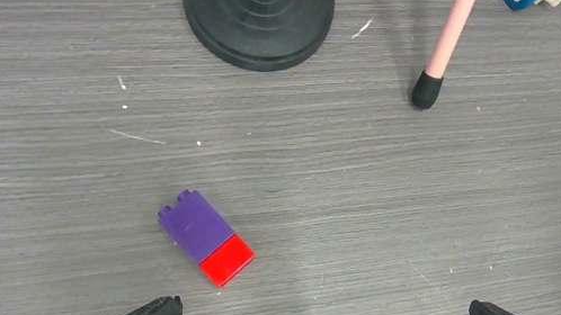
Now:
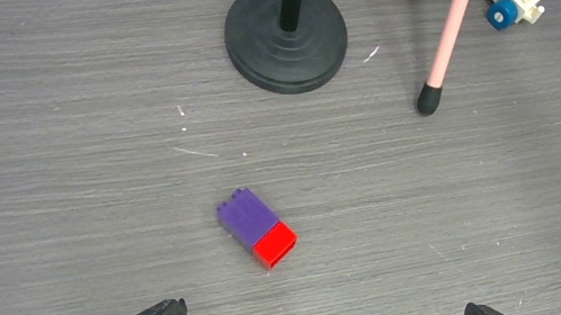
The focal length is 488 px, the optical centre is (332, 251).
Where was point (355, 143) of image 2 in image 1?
[334, 138]
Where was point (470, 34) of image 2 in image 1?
[480, 13]
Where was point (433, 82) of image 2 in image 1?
[433, 71]
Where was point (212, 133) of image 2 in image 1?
[159, 114]
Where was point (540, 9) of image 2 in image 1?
out of view
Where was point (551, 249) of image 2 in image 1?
[549, 276]
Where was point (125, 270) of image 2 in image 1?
[41, 281]
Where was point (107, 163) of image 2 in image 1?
[23, 144]
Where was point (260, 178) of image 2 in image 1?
[216, 174]
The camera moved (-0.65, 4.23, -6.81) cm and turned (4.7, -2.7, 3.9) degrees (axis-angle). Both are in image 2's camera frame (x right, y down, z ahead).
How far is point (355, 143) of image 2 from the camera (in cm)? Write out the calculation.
Match in image 1: (334, 138)
Lens distortion: small
With the camera's turn undone = (334, 138) rotated by (-4.7, 2.7, -3.9) degrees = (351, 179)
Disparity in y = 179 - 143 = 36 px
Pixels from centre = 179 - 251 = -72 px
Depth = (focal length * move down - pixels from centre * move ahead) / disparity = (488 * 4.23 - (-72) * (-6.81)) / 36 = (2064.24 - 490.32) / 36 = 1573.92 / 36 = 43.7 cm
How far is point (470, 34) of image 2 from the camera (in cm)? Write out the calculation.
Match in image 1: (480, 13)
Lens distortion: small
With the camera's turn undone = (480, 13) rotated by (-4.7, 2.7, -3.9) degrees = (485, 48)
Disparity in x = 485 - 470 = 15 px
Pixels from centre = 485 - 332 = 153 px
Depth = (focal length * move right - pixels from centre * move ahead) / disparity = (488 * (-0.65) - 153 * (-6.81)) / 15 = (-317.2 - (-1041.93)) / 15 = 724.73 / 15 = 48.3 cm
